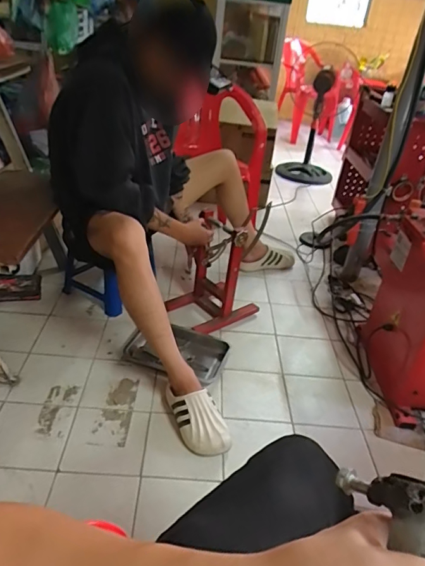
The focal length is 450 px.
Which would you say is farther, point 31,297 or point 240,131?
point 240,131

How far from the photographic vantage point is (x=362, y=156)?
2107 mm

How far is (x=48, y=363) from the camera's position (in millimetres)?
1327

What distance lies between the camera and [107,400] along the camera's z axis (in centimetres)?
123.5

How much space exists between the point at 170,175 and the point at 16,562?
4.034ft

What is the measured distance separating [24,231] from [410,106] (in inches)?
48.06

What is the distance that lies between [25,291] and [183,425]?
2.546 ft

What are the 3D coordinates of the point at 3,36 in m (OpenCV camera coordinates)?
(-0.504, -0.595, 1.079)

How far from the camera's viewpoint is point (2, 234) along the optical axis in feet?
3.546

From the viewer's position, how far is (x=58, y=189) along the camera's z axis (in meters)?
1.267

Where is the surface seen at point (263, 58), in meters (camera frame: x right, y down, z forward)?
(0.263, -1.162, 2.314)

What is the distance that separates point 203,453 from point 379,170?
3.693 ft

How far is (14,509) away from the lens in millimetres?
311

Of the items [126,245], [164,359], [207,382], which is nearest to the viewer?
[126,245]

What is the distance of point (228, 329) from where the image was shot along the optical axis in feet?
5.025

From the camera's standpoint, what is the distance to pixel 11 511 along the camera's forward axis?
308mm

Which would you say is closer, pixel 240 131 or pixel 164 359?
pixel 164 359

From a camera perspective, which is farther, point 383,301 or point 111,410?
point 383,301

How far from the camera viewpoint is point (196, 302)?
1.625 meters

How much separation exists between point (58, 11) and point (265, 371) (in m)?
1.587

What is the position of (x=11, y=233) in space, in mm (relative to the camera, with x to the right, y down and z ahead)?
(-482, -119, 1071)

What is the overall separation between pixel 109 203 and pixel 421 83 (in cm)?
103.8

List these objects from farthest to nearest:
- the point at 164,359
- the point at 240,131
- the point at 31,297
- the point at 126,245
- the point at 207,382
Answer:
the point at 240,131, the point at 31,297, the point at 207,382, the point at 164,359, the point at 126,245
